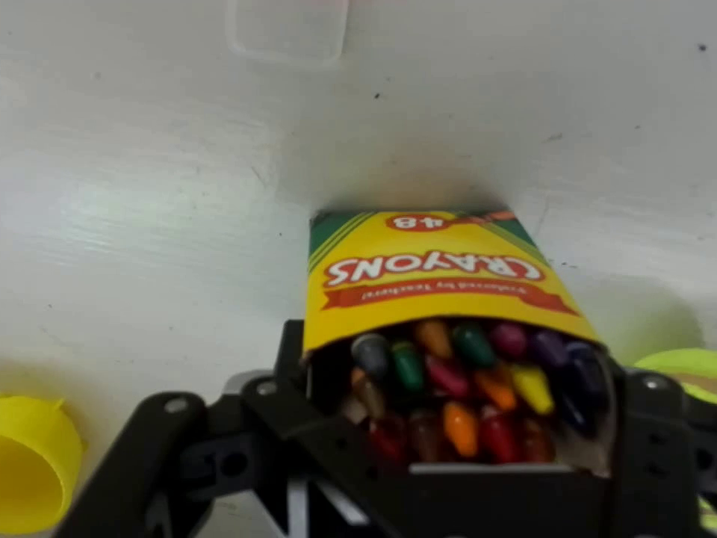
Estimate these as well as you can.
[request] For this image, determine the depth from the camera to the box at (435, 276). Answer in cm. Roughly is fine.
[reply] 14 centimetres
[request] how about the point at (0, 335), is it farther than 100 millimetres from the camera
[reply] Yes
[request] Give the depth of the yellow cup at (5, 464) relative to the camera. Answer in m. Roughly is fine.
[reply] 0.22 metres
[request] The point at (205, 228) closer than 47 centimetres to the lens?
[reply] Yes
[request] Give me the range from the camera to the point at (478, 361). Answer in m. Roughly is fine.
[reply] 0.14 metres
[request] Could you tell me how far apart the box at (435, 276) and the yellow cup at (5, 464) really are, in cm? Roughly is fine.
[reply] 20 centimetres
